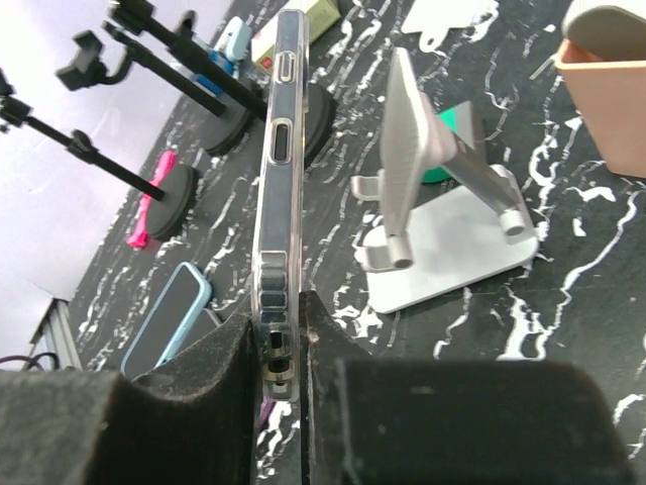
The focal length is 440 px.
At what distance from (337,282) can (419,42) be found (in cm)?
22.0

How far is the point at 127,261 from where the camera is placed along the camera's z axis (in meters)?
0.638

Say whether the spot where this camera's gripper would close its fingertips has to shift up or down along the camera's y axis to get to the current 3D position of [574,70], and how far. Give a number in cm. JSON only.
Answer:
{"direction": "up", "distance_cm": 8.7}

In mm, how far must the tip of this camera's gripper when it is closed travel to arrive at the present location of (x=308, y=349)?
58

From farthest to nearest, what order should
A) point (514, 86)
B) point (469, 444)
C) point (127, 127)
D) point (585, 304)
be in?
point (127, 127) > point (514, 86) > point (585, 304) > point (469, 444)

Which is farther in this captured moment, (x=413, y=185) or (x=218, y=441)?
(x=413, y=185)

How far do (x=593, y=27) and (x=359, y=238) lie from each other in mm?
202

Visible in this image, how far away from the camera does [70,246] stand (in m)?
0.780

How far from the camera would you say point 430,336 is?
10.55 inches

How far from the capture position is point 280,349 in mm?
114

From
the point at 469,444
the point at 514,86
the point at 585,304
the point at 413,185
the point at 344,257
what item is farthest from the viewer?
the point at 344,257

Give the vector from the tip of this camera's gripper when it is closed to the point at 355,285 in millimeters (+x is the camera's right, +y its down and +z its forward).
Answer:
(38, 13, 176)

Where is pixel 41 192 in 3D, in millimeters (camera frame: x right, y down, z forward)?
(-484, -86, 729)

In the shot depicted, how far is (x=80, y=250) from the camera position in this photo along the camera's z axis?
31.17 inches

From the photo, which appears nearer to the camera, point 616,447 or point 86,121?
point 616,447

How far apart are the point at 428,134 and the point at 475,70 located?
19.5cm

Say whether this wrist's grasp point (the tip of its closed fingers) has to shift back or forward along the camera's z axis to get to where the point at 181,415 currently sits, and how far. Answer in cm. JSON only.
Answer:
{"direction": "back", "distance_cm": 10.4}

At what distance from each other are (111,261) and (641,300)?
0.684 meters

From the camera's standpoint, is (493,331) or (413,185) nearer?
(413,185)

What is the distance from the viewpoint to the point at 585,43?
0.173 meters

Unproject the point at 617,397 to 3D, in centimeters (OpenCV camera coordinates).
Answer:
(13.0, 6.9, 19.7)

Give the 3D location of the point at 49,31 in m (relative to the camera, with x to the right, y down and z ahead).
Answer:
(-0.433, -0.334, 0.672)

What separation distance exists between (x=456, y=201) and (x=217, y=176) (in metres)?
0.346

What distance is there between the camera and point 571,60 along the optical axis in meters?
0.180

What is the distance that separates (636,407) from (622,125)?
12.1cm

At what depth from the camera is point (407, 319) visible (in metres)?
0.283

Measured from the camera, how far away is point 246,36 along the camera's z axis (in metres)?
0.639
